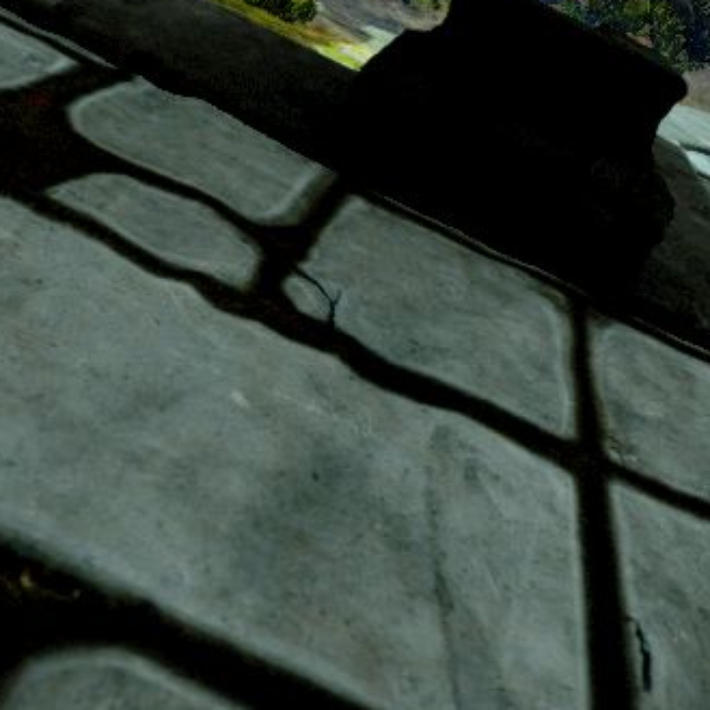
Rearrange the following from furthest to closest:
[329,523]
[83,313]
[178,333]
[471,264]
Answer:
[471,264] → [178,333] → [83,313] → [329,523]

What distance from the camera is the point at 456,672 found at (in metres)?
0.65

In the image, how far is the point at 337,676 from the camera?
0.58 m

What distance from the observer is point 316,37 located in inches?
284

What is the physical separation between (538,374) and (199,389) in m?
0.63

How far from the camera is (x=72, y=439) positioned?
0.69m

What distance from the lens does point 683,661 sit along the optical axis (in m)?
0.78

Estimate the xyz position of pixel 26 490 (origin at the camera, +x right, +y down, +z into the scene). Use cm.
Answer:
(-31, 13, 61)

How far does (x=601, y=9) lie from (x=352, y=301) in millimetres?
16844

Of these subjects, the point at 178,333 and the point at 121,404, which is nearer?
the point at 121,404

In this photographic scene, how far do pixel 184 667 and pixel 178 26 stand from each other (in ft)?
5.42

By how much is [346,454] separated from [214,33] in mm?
1413

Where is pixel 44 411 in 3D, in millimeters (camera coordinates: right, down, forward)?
(-322, 59, 688)

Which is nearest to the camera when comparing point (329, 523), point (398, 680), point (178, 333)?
point (398, 680)

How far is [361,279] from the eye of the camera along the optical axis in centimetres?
120

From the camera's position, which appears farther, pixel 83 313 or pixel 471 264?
pixel 471 264

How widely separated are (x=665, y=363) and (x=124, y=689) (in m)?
1.25

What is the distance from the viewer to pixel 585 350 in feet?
4.40

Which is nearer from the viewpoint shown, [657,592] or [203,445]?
[203,445]

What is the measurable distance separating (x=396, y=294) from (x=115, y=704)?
2.78 feet

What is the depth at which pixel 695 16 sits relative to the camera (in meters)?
18.0

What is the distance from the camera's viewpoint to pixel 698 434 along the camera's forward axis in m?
1.25

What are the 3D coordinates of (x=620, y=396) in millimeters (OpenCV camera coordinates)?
(456, 80, 1245)
